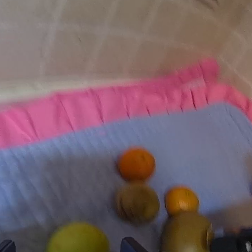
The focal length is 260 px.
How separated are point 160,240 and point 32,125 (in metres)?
0.182

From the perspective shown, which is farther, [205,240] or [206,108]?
[206,108]

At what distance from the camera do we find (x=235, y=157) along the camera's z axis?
45.4 cm

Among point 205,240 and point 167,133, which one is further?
point 167,133

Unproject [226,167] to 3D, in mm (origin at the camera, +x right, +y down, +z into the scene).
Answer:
(172, 62, 412)

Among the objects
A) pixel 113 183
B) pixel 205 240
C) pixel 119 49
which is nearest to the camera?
pixel 205 240

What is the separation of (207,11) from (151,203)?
0.369 m

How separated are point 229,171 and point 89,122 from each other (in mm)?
250

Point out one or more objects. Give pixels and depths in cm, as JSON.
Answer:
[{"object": "green lime", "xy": [77, 250], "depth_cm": 15.7}]

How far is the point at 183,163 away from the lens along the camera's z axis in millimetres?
358

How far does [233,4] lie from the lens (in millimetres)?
458

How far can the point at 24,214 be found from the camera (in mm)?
193

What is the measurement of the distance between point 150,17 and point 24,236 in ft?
1.068

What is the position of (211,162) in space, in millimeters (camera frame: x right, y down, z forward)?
(140, 52, 401)

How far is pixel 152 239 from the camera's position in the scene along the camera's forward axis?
0.785ft

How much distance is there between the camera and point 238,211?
346mm

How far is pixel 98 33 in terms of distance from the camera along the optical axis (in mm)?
319

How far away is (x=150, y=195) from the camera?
0.239 meters
